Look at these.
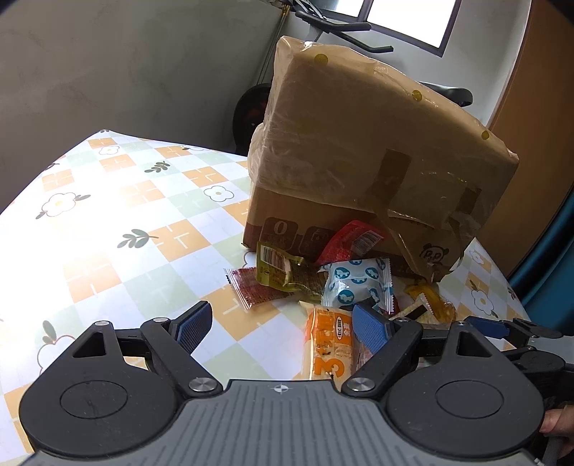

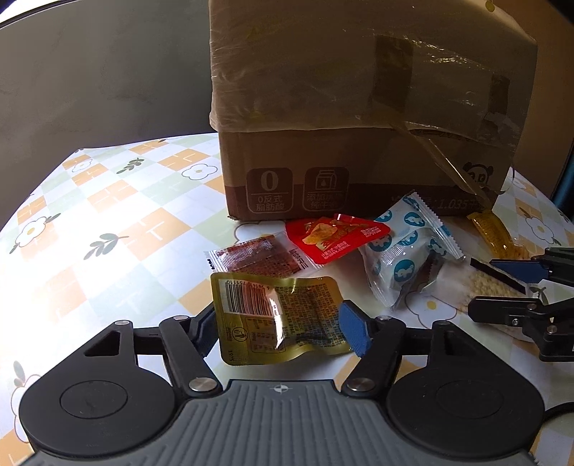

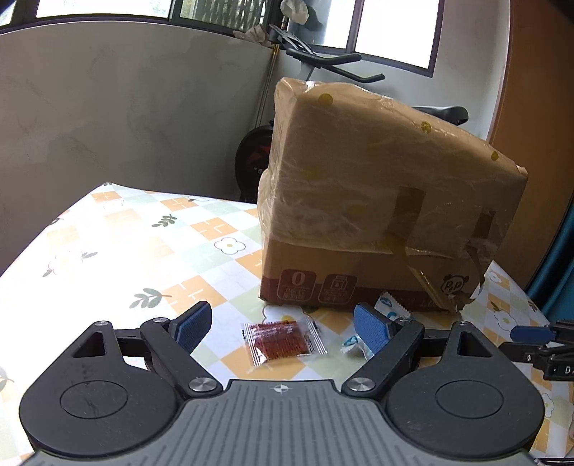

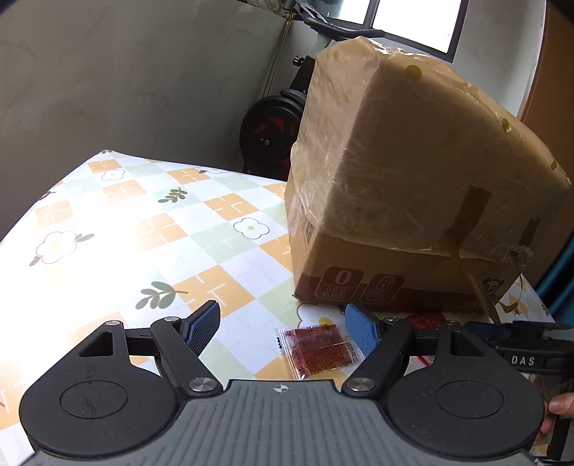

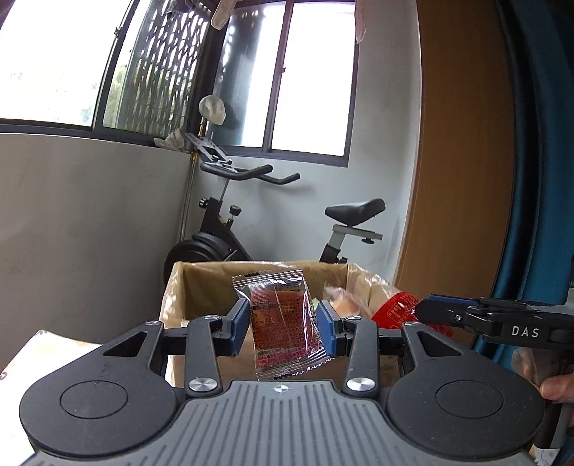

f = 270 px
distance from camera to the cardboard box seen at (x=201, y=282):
39 cm
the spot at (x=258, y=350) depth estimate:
13 cm
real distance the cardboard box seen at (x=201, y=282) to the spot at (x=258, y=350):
28 cm
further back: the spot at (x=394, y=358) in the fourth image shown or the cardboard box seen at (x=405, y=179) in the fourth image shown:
the cardboard box seen at (x=405, y=179) in the fourth image shown
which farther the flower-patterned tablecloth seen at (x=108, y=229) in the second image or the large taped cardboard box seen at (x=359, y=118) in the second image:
the flower-patterned tablecloth
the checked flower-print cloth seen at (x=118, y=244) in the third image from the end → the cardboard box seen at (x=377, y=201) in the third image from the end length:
33 cm
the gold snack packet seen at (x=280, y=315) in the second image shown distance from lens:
14 cm
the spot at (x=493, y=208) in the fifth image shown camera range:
57 cm
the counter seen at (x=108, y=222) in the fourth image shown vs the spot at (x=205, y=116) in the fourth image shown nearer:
the counter seen at (x=108, y=222) in the fourth image shown
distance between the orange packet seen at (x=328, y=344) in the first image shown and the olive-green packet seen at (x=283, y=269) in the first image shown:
10 cm
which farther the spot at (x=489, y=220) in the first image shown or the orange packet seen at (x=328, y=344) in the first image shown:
the spot at (x=489, y=220) in the first image shown
